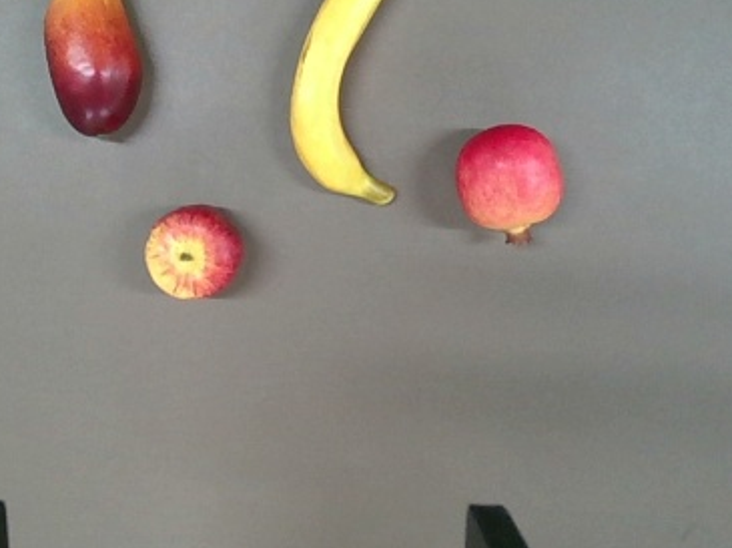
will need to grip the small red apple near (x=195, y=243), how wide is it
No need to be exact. Approx. 0.07 m
